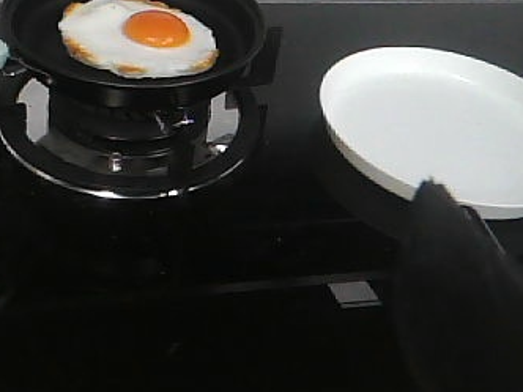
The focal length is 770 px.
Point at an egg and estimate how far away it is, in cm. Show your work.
Pixel: (136, 36)
Opposite edges: (61, 34), (212, 40)
Span in pixels = sqrt((212 - 61)**2 + (40 - 34)**2) = 151 px
Actual span ~ 9.5 cm
Depth = focal length * actual span / span in pixels = 770 * 9.5 / 151 = 48.4 cm
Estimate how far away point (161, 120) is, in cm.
44.4
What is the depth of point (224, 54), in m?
0.49
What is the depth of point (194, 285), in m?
0.41
